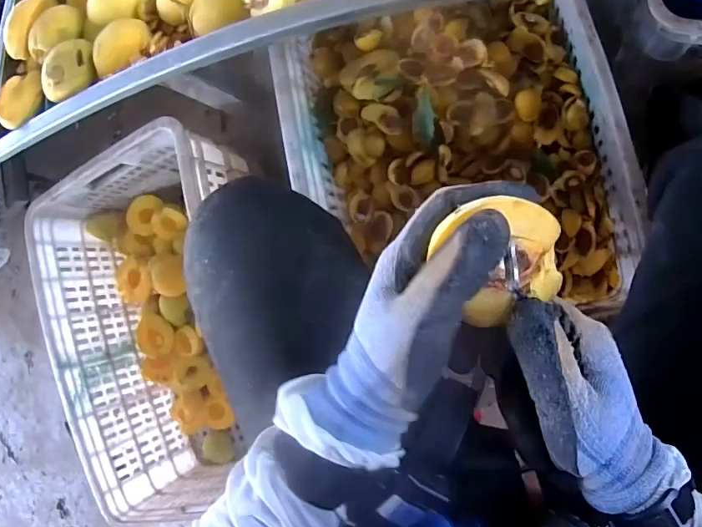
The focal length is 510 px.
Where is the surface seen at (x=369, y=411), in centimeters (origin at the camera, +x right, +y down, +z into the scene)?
(0.8, 7.6, 25.7)

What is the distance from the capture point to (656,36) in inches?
19.19

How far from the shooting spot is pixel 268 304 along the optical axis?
0.395 metres

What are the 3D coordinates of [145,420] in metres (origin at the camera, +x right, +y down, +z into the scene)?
(-0.372, 0.266, 0.827)

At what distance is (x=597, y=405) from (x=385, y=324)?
0.367ft

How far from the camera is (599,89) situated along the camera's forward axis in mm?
456

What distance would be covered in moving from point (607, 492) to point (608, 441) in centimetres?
3.6

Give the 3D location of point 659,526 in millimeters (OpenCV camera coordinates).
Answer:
(163, 142, 212)

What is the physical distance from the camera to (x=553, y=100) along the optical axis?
0.531 metres

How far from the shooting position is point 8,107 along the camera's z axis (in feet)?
1.518

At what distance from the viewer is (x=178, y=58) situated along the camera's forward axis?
0.404 m

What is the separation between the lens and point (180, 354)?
0.836 meters

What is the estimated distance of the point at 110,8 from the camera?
435mm

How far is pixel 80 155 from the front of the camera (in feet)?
3.414

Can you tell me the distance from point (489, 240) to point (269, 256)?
229mm
